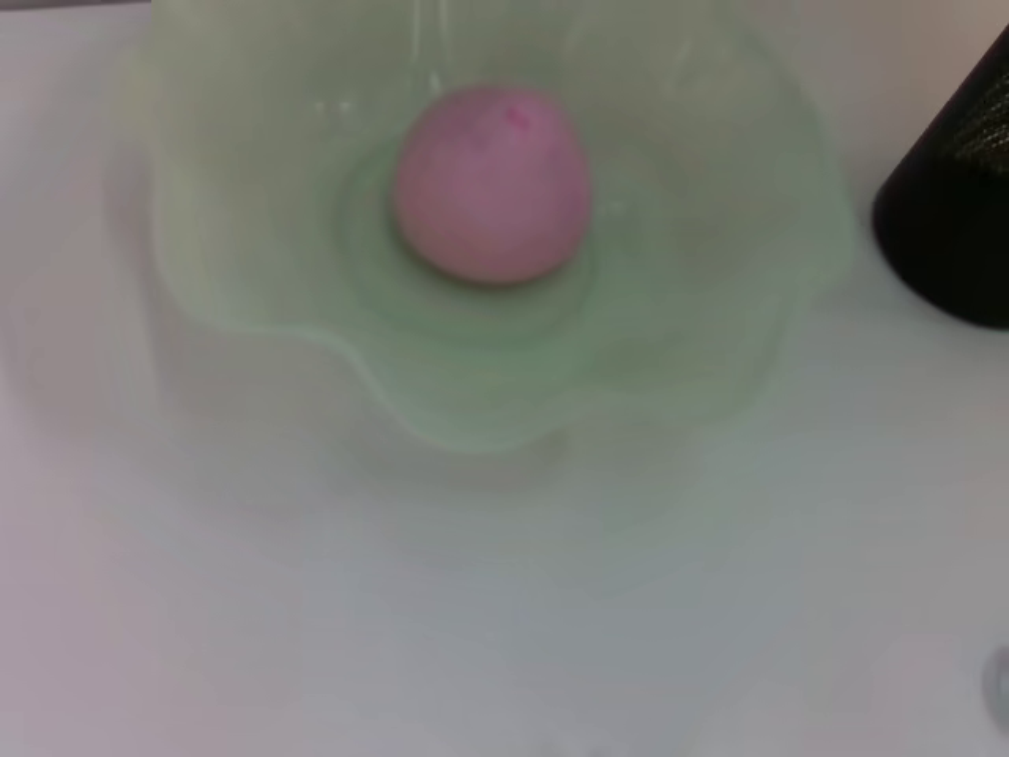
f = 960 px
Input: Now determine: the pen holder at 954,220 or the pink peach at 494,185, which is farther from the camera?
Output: The pen holder.
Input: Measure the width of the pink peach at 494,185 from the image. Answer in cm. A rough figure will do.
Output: 6 cm.
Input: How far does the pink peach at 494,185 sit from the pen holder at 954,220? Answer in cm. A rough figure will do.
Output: 17 cm.
